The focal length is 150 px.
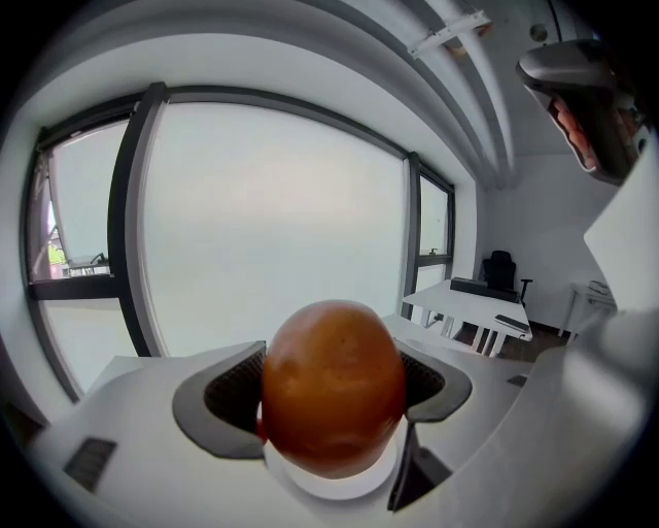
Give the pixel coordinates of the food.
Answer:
(333, 388)

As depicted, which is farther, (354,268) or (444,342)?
(354,268)

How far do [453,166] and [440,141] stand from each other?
1.422ft

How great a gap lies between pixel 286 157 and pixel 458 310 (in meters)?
1.069

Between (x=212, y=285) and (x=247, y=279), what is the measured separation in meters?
0.153

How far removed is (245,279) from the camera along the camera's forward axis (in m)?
0.634

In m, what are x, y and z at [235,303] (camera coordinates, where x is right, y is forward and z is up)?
(-0.419, 0.622, -0.177)

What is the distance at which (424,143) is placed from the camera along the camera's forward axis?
2.670ft

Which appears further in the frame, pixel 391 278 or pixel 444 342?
pixel 391 278

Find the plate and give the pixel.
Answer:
[331,487]

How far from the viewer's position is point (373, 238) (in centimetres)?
97.8

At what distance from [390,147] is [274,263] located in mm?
1062

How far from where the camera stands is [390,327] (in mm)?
480

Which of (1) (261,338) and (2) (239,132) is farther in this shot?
(1) (261,338)

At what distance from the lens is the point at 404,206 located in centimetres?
109.1

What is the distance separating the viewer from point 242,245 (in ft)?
1.999

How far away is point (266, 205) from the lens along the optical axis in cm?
63.2

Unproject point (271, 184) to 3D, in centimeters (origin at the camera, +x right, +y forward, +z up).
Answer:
(-25.8, 62.6, 35.7)

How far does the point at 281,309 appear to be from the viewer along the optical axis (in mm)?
739
